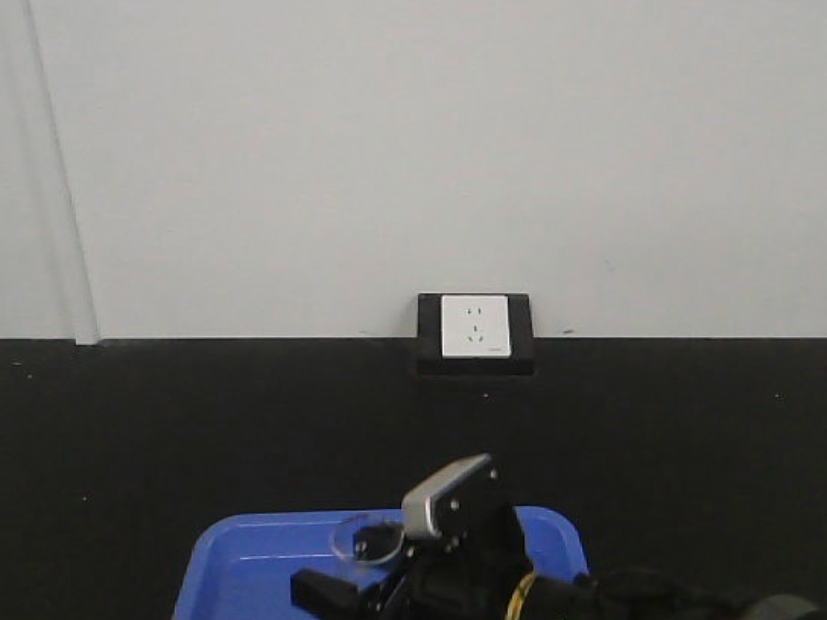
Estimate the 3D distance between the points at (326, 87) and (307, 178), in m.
0.114
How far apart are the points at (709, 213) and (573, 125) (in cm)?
21.5
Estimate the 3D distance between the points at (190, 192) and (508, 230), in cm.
39.7
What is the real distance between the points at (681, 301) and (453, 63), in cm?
43.7
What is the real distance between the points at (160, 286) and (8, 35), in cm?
33.9
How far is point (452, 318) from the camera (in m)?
0.942
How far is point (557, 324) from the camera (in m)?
1.000
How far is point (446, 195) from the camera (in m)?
0.928
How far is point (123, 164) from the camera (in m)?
0.915
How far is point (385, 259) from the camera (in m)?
0.966
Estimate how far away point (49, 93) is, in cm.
86.2
